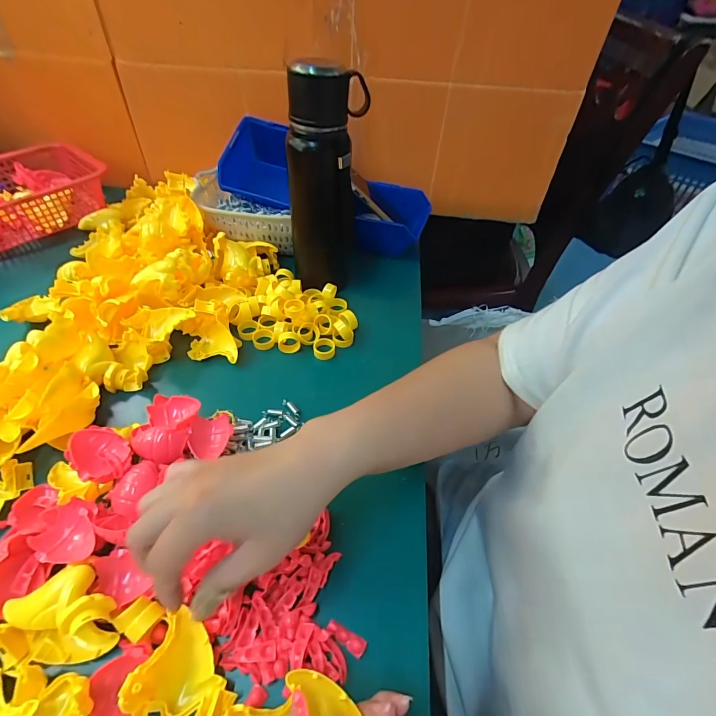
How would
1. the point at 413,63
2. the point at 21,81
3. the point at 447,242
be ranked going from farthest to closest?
the point at 447,242 > the point at 21,81 > the point at 413,63

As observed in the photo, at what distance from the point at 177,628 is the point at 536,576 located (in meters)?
0.255

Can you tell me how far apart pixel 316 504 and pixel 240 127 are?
588mm

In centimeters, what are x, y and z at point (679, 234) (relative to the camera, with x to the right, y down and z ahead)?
(19.5, -7.4, 24.3)

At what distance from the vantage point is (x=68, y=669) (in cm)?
24.4

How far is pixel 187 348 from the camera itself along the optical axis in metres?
0.445

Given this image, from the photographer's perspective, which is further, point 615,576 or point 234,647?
point 234,647

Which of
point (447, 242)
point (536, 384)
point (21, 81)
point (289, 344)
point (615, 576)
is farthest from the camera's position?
point (447, 242)

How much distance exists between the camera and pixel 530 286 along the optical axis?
1030 mm

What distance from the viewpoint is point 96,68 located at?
0.573m

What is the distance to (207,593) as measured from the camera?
0.225 metres

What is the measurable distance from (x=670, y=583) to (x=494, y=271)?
1.005 m

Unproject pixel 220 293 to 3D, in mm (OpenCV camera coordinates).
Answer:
(-172, -78, 477)

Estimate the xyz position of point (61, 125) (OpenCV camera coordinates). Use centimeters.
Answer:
(-49.0, -38.2, 63.6)

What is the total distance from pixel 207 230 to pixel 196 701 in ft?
1.808

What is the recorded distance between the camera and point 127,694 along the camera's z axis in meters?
0.218

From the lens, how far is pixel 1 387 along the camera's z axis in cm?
33.6

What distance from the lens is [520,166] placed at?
610mm

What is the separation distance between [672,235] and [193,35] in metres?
0.755

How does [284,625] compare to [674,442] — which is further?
[284,625]

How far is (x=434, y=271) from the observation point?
104.7 cm

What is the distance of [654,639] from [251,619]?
0.243 m

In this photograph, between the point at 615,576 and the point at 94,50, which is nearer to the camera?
the point at 615,576
